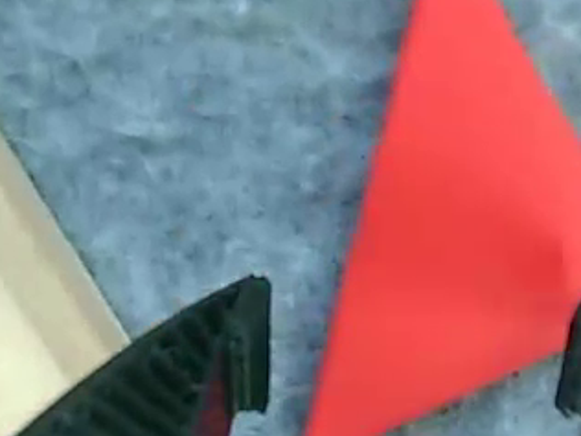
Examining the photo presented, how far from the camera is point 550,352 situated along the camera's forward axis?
0.430 ft

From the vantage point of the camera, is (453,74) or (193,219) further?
(193,219)

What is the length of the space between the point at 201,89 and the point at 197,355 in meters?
0.04

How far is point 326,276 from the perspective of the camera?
13.9 centimetres

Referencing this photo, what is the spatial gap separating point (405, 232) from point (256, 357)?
0.03m

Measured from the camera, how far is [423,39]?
11.7cm

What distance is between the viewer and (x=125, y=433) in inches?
3.70

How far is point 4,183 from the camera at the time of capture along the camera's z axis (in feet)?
0.44

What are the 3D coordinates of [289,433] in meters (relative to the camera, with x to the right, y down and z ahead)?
(0.000, 0.038, 0.150)

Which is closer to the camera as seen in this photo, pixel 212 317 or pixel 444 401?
pixel 212 317

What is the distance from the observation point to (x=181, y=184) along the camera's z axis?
0.14 metres

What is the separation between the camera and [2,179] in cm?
13.5

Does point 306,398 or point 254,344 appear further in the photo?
point 306,398

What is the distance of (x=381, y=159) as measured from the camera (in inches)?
4.91

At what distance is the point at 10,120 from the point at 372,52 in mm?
61

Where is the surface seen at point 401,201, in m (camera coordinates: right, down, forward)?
(0.017, -0.003, 0.126)

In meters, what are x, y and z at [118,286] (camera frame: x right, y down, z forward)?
(-0.030, 0.012, 0.146)

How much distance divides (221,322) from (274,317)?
0.107 ft

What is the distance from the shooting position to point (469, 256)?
128mm
